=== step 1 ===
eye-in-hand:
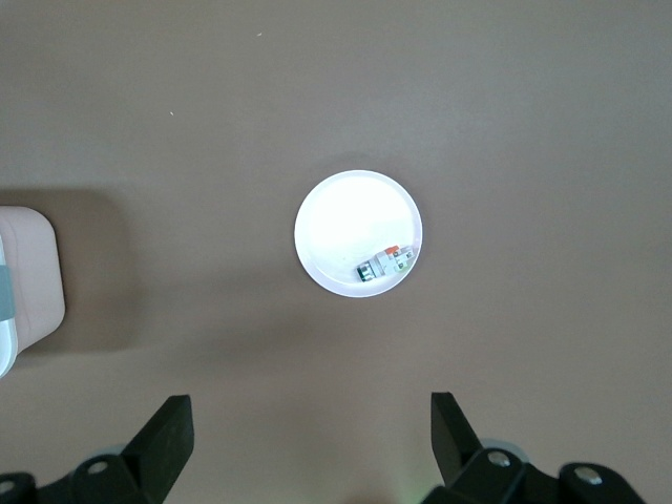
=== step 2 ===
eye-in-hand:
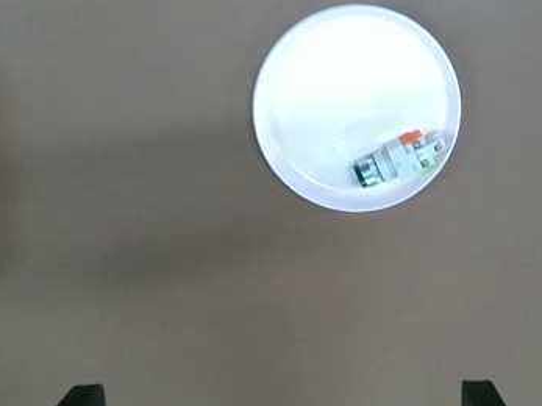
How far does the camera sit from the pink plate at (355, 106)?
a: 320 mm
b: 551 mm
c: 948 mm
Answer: b
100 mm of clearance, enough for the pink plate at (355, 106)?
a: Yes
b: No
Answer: b
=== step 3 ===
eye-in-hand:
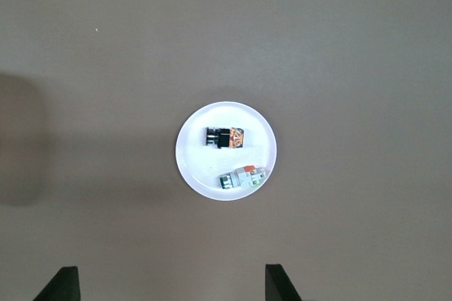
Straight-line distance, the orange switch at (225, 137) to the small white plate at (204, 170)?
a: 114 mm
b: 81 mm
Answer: b
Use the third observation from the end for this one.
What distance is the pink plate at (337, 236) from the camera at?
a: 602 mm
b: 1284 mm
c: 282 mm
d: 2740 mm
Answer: a
